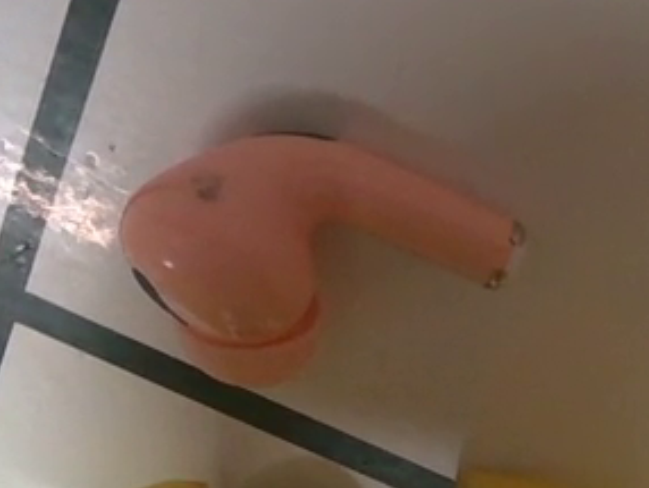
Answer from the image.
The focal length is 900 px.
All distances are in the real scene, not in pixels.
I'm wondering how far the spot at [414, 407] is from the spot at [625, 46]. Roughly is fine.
4 cm.
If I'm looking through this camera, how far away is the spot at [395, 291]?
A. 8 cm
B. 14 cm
A. 8 cm
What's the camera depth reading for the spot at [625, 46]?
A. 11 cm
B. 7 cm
B. 7 cm
